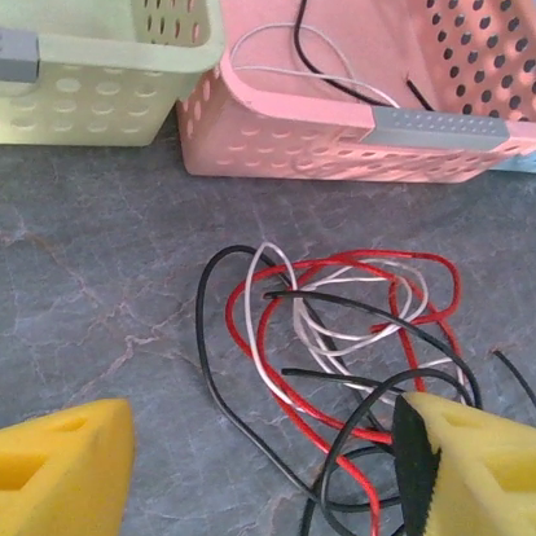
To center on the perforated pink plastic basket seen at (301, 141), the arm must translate right.
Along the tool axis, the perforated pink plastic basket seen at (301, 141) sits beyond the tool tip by 0.16 m.
